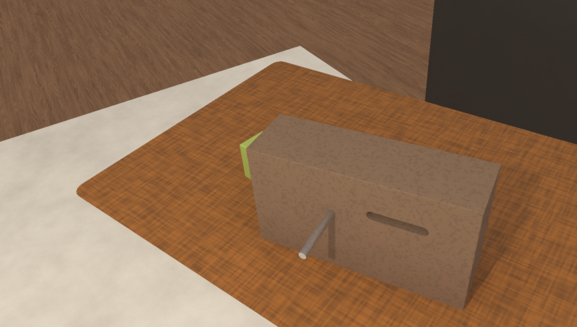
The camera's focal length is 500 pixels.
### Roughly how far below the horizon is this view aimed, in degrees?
38

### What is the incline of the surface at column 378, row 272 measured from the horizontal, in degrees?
90

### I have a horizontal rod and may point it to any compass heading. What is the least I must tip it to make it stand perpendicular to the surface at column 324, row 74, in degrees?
87

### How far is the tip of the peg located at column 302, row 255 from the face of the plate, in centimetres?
5

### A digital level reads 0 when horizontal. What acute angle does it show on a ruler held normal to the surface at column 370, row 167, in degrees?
90

